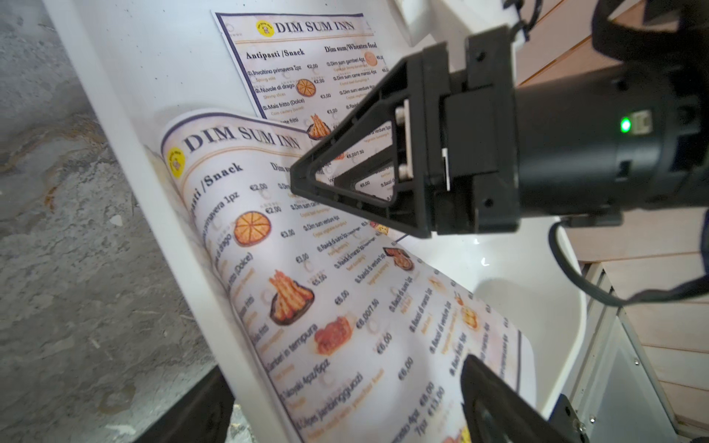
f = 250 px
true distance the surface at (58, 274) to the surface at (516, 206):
205 mm
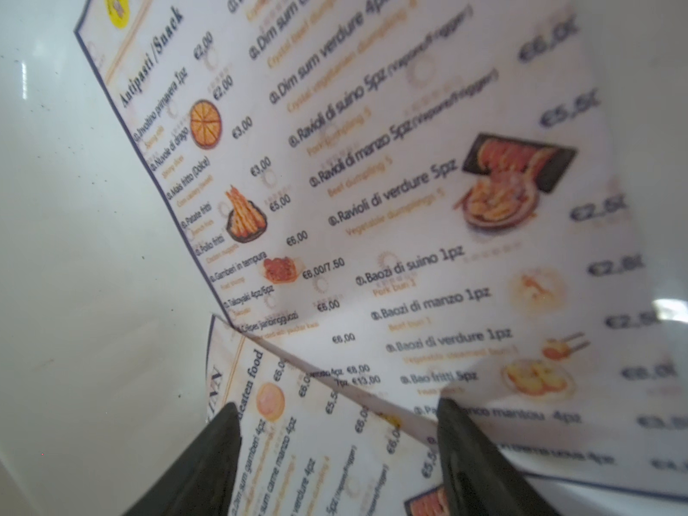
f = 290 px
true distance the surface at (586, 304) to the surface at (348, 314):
63 mm
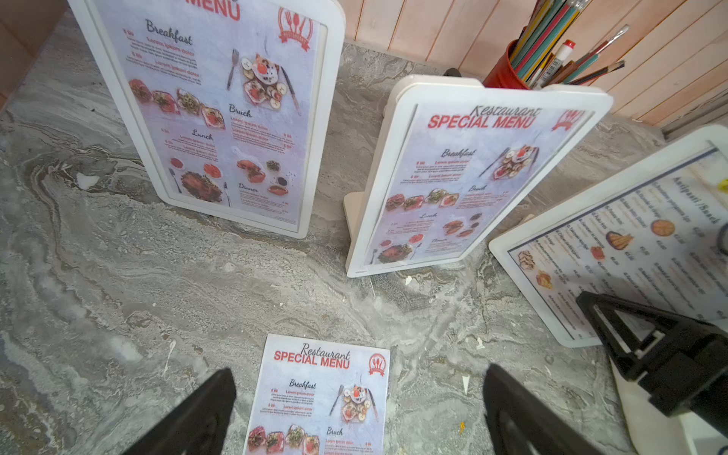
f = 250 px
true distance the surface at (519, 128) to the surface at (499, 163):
30 mm
